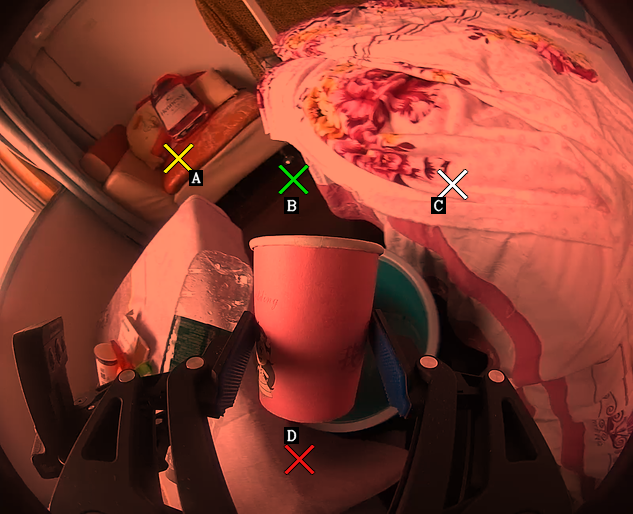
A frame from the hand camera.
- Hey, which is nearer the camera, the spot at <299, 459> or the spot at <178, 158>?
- the spot at <299, 459>
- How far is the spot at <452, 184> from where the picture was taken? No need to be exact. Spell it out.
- eighteen centimetres
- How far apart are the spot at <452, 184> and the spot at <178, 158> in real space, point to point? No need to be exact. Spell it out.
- one hundred twenty-six centimetres
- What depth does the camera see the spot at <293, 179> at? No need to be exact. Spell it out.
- one hundred twenty-two centimetres
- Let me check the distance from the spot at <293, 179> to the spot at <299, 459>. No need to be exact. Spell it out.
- one hundred twenty centimetres
